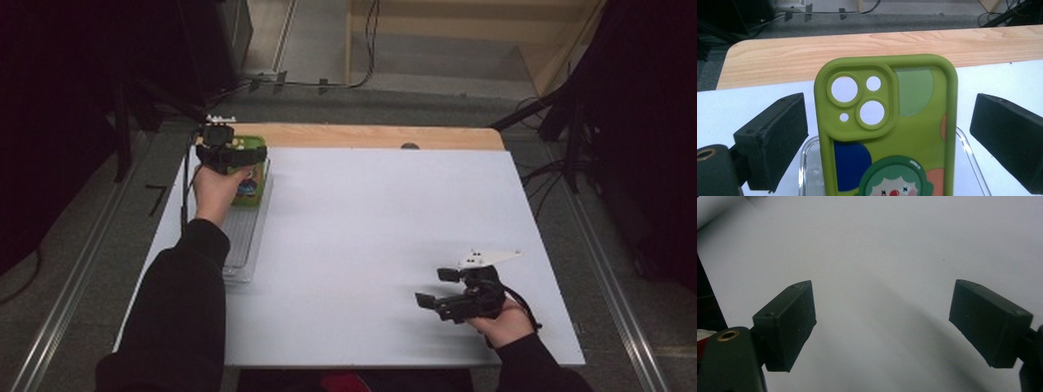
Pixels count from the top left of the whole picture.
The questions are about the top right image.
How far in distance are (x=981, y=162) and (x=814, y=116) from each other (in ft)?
0.597

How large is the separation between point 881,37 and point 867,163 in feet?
0.787

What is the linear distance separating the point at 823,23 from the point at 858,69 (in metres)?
1.467

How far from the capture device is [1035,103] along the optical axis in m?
0.226

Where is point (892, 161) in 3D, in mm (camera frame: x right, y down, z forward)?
(13, 37, 102)

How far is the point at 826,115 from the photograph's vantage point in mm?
94

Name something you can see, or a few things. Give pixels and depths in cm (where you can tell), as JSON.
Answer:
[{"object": "wooden strip", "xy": [798, 52], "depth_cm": 26.1}, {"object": "clear plastic tray", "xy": [809, 167]}]

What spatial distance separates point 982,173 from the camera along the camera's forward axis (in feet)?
0.578

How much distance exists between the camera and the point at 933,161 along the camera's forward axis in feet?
0.342

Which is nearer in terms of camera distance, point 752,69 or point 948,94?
point 948,94

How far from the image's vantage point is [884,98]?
97 millimetres

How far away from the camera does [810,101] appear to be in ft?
0.656

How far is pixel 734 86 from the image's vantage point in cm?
22.2

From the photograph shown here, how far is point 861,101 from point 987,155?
168 millimetres

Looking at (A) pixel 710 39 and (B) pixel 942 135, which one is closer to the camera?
(B) pixel 942 135

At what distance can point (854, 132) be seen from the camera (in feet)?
0.315

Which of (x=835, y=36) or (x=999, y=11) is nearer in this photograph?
(x=835, y=36)

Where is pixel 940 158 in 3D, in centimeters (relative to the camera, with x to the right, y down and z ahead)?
(4.2, 3.6, 10.4)
